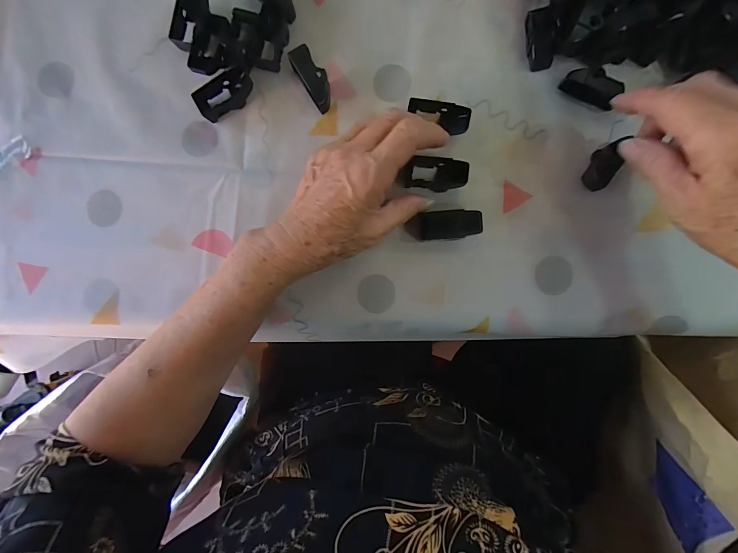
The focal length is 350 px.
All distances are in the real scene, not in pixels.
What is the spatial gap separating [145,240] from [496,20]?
1.150 ft

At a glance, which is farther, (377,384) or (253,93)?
(377,384)

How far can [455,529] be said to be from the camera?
0.22m

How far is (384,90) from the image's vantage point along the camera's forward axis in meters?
0.30

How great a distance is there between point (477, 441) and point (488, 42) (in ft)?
1.13

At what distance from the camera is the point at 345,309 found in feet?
0.97

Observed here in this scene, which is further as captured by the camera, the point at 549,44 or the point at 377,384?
the point at 377,384

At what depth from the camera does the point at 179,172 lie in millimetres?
302

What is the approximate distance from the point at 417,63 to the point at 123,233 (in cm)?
29.2

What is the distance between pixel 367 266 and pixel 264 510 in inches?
7.20

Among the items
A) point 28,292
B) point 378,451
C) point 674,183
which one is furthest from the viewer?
point 28,292

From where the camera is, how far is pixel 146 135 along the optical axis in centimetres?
30.2

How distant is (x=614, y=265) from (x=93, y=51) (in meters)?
0.48

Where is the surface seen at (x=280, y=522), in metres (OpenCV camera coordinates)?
(-0.053, 0.145, 0.206)

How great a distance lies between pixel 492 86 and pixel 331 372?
32.1 cm

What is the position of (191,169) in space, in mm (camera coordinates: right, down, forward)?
(-153, -93, 302)

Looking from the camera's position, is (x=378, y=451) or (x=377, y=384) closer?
(x=378, y=451)

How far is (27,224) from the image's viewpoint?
0.30 metres

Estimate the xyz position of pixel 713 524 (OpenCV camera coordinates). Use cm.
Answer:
(26.1, 18.8, 26.5)

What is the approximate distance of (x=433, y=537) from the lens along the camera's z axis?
216 millimetres

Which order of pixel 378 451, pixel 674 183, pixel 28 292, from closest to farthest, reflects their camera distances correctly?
1. pixel 674 183
2. pixel 378 451
3. pixel 28 292

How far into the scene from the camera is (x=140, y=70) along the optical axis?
0.31 m

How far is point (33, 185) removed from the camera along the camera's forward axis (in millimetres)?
307
